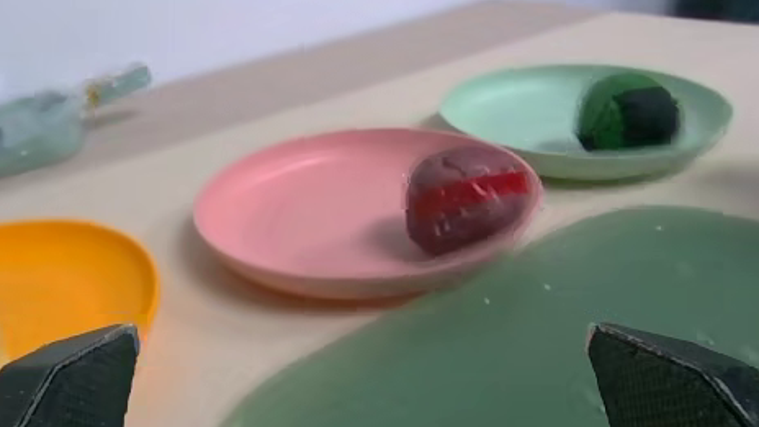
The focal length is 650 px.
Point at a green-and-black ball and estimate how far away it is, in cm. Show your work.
Location: (628, 112)
Endpoints: (628, 72), (628, 148)
Size in the image = 148 - 72 = 76 px
Actual size ≈ 4.6 cm
Depth = focal length · actual size / size in the image = 650 · 4.6 / 76 = 39.3 cm
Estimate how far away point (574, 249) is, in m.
0.327
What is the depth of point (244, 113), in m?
0.565
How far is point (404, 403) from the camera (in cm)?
24.4
